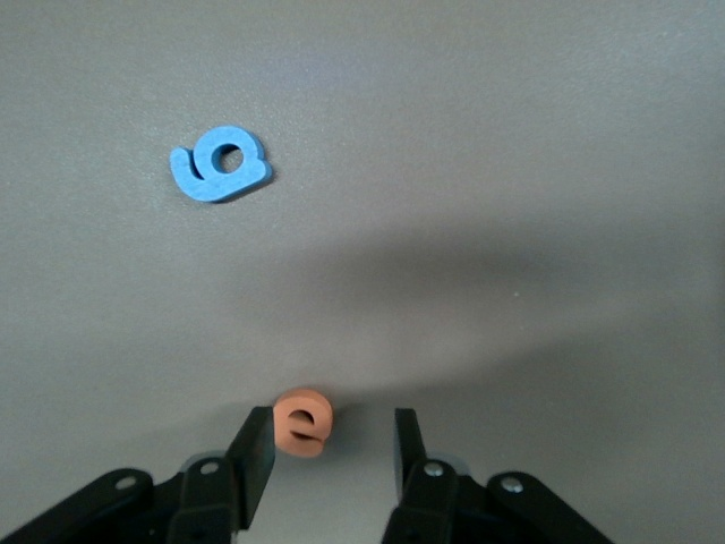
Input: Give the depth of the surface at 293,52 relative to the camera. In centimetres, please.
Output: 16.3
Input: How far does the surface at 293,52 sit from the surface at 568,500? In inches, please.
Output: 8.5
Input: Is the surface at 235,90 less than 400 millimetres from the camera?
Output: yes
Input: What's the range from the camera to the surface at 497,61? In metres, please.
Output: 0.163
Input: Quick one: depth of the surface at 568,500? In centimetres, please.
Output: 18.8
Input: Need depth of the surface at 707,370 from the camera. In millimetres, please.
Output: 180
